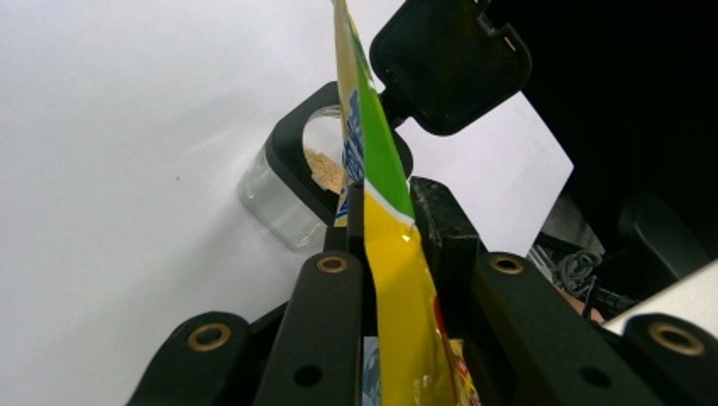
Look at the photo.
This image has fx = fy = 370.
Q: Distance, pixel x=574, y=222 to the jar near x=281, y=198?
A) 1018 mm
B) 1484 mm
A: B
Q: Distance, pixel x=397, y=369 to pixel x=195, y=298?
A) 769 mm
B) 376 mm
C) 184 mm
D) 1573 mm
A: C
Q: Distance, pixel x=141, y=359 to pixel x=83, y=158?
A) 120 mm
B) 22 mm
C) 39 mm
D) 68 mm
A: A
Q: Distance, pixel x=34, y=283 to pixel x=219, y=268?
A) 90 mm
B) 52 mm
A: A
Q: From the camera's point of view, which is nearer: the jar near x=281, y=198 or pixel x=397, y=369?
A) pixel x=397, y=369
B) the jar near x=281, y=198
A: A
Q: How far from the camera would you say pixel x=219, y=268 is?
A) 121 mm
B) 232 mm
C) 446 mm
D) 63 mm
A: B
